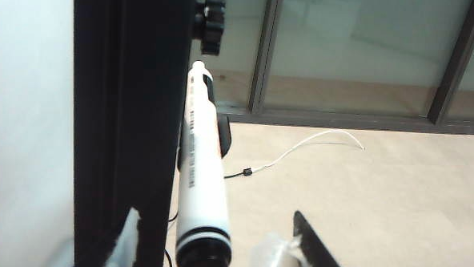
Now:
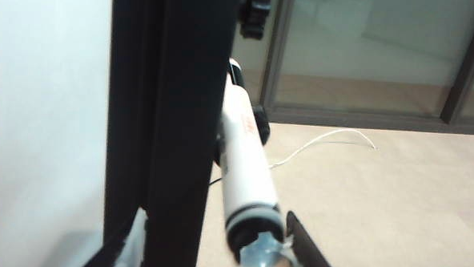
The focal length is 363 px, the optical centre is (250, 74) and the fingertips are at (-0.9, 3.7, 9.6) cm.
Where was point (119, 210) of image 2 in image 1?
[87, 218]
